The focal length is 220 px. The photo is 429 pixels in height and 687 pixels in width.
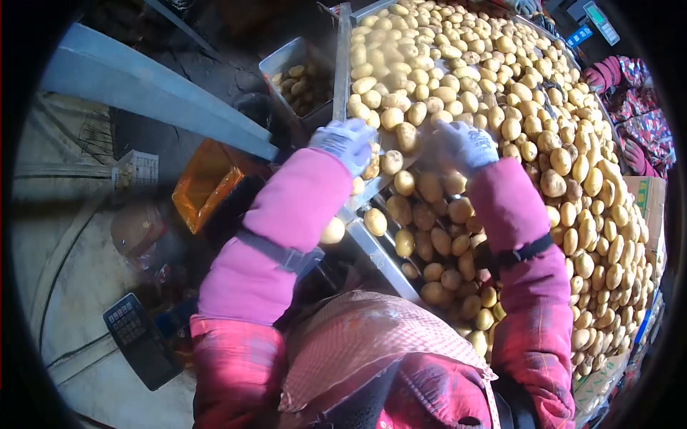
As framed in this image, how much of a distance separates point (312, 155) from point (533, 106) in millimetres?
478

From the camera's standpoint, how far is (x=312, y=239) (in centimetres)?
25.8

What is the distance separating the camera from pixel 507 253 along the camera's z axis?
0.849 ft

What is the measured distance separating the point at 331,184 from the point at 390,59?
344 mm

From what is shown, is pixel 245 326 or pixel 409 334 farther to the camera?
pixel 245 326

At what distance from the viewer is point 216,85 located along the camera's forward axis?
138.9 centimetres

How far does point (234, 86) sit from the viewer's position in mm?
1342

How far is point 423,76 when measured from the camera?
38.2cm

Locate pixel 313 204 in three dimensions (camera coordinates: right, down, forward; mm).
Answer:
(-39, -17, 250)

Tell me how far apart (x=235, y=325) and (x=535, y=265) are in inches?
14.34

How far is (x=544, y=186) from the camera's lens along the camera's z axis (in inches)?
10.91

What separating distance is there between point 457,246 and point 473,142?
0.604 ft

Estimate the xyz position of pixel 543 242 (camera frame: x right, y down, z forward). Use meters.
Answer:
(0.266, 0.032, 0.207)

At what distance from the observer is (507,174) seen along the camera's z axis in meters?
0.23

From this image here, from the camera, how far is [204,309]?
188 millimetres

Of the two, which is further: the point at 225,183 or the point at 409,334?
the point at 225,183

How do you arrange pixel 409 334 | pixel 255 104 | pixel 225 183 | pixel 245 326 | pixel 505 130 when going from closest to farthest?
1. pixel 409 334
2. pixel 245 326
3. pixel 505 130
4. pixel 225 183
5. pixel 255 104

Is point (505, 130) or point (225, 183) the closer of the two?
point (505, 130)

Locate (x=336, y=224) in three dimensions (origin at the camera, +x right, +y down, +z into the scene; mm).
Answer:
(-19, 9, 366)

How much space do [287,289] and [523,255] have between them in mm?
313

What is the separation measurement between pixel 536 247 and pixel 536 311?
0.09 m

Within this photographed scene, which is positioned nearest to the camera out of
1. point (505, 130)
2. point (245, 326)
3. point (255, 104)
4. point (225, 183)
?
point (245, 326)

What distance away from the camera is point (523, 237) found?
0.22 metres
